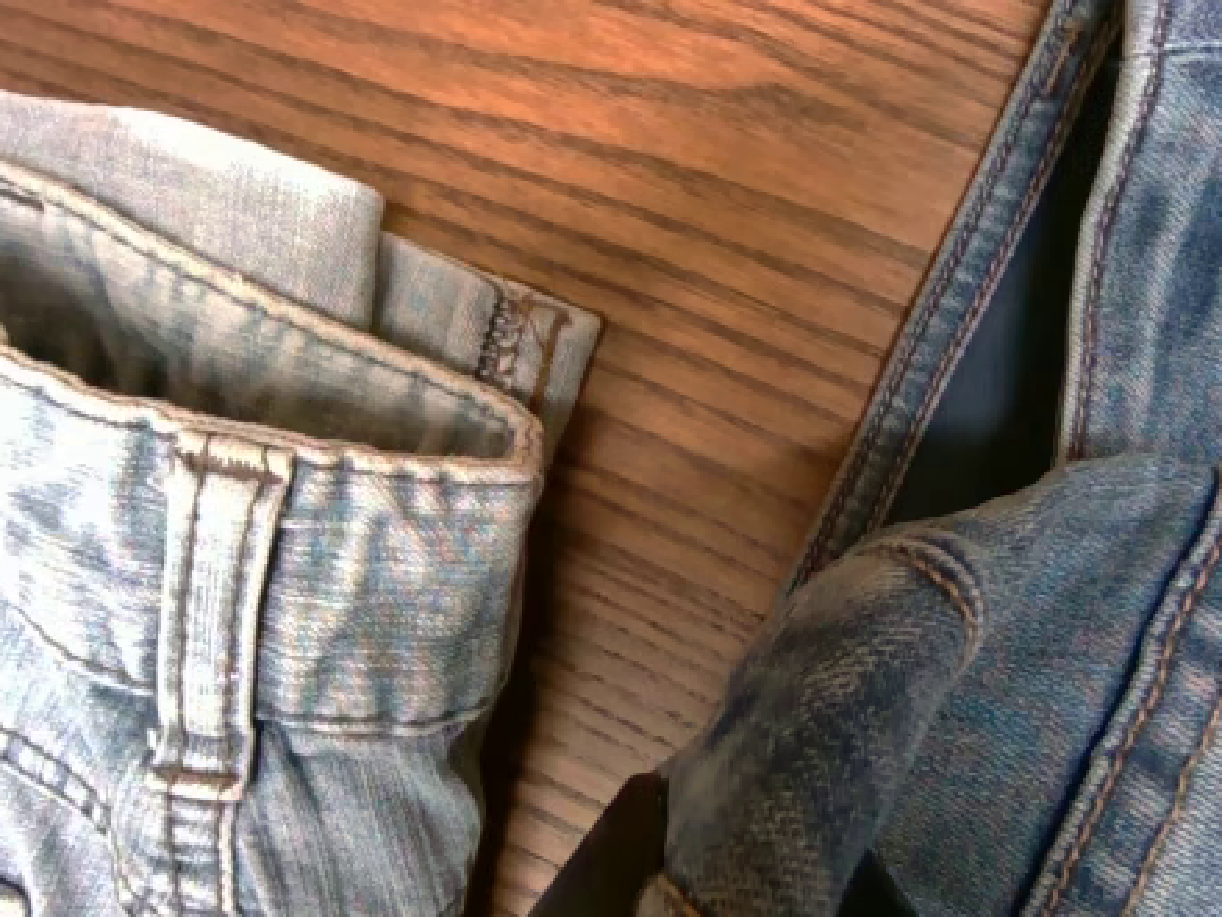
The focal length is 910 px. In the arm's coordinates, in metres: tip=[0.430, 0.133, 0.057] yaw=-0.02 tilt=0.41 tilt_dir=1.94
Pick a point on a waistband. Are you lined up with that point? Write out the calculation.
Waistband: pixel (37, 457)
Spot straight below the gripper: (725, 821)
Gap right in the picture ≈ -0.084 m
Gap up in the picture ≈ 0.037 m
Picture right, in the arm's axes = (cos(yaw), sin(yaw)) = (cos(-0.02), sin(-0.02)) = (1.000, -0.020)
Picture up, in the arm's axes = (-sin(yaw), cos(yaw)) = (0.020, 1.000)
Move = gap right × picture right + gap up × picture up = -0.084 × (1.000, -0.020) + 0.037 × (0.020, 1.000) = (-0.083, 0.039) m
Goal = tip + move = (0.430, 0.133) + (-0.083, 0.039) = (0.347, 0.172) m
Distance to move = √((-0.083)² + 0.039²) = 0.092 m
Lined up (within 0.02 m)? 0.092 ≥ 0.02, so no
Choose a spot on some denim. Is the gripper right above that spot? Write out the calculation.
Denim: pixel (190, 496)
Spot straight below the gripper: (725, 821)
Gap right in the picture ≈ -0.065 m
Gap up in the picture ≈ 0.033 m
Picture right, in the arm's axes = (cos(yaw), sin(yaw)) = (cos(-0.02), sin(-0.02)) = (1.000, -0.020)
Picture up, in the arm's axes = (-sin(yaw), cos(yaw)) = (0.020, 1.000)
Move = gap right × picture right + gap up × picture up = -0.065 × (1.000, -0.020) + 0.033 × (0.020, 1.000) = (-0.064, 0.034) m
Goal = tip + move = (0.430, 0.133) + (-0.064, 0.034) = (0.366, 0.167) m
Distance to move = √((-0.064)² + 0.034²) = 0.072 m
Lined up (within 0.02 m)? 0.072 ≥ 0.02, so no
